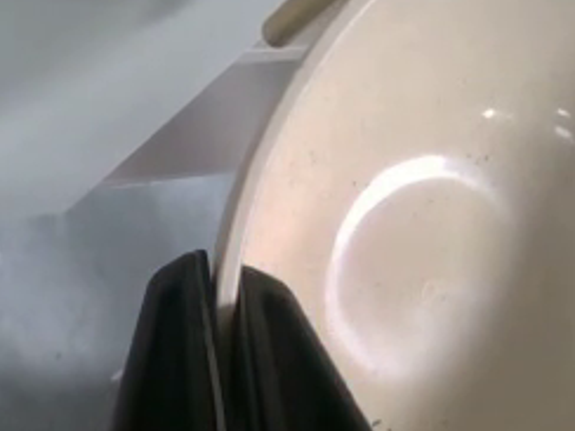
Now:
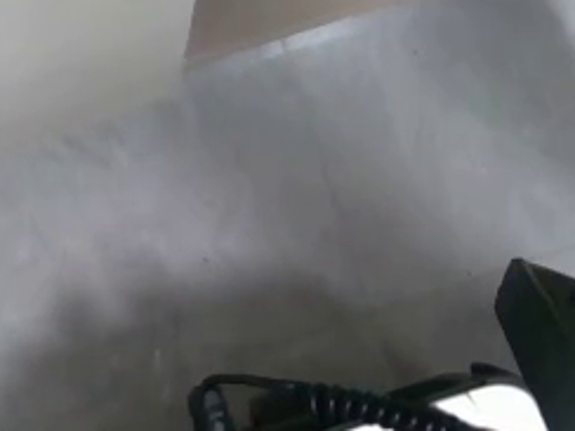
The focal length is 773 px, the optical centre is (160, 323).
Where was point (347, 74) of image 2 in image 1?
[196, 215]
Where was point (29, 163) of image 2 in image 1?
out of view
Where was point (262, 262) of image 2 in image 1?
[107, 364]
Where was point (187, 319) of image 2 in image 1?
[34, 407]
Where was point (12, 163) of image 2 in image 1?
out of view
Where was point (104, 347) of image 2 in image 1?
out of view
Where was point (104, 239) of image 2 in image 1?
out of view
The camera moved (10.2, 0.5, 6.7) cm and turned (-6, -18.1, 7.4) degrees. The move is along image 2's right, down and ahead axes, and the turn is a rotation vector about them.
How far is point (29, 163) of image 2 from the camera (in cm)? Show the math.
Match in image 1: out of view, so can't triangulate
Estimated depth ≈ 69.6 cm
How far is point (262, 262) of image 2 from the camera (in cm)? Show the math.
Match in image 1: (107, 364)
Lens distortion: small
Corrected for the turn = (107, 364) rotated by (6, 18.1, -7.4) degrees = (355, 273)
Disparity in x = 355 − 262 = 93 px
Pixels from centre = 355 − 160 = 195 px
Depth = (focal length × move right − pixels from centre × move ahead) ÷ disparity = (773 × 10.2 − 195 × 6.7) ÷ 93 = (7884.6 − 1306.5) ÷ 93 = 6578.1 ÷ 93 = 70.7 cm
